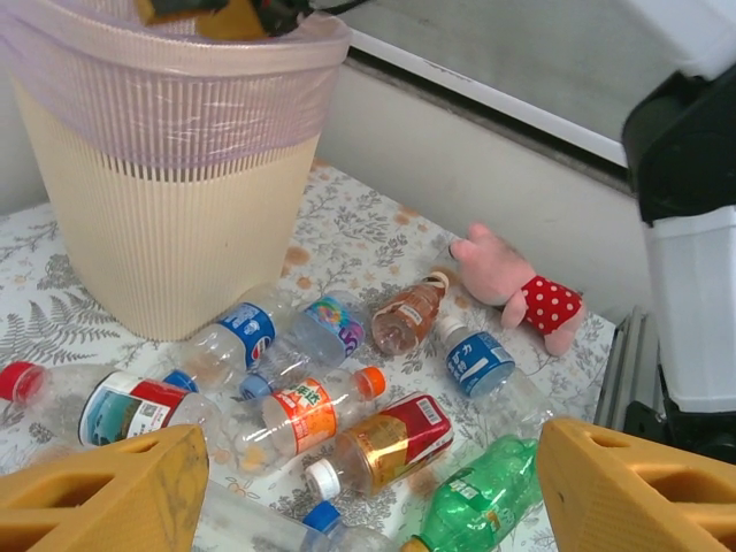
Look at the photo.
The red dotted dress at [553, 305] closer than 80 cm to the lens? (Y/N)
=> Y.
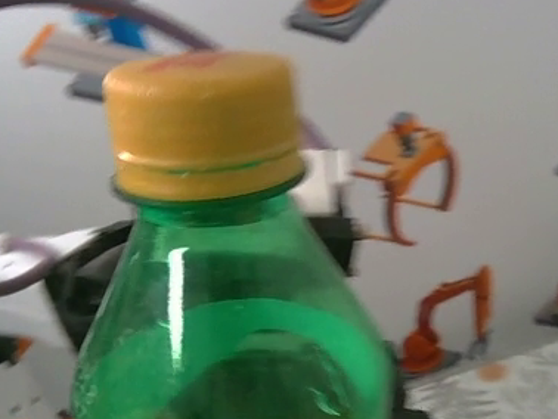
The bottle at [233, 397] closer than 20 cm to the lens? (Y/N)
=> Y.
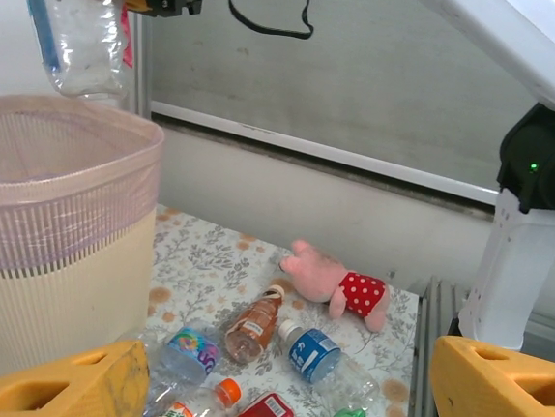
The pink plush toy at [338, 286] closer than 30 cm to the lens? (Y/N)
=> N.
